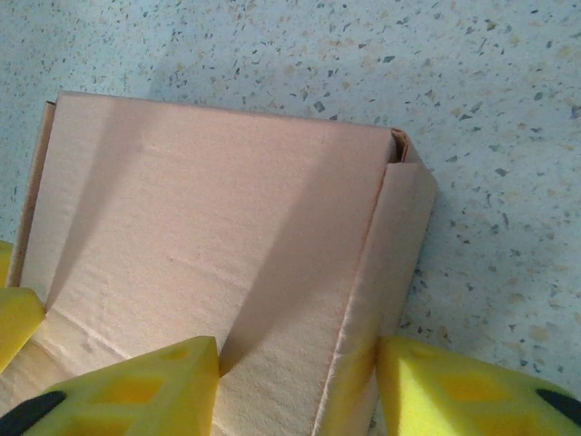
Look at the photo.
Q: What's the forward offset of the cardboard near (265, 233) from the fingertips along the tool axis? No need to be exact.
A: 1 cm
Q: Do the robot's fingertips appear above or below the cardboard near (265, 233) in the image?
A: below
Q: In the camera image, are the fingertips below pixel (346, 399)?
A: no
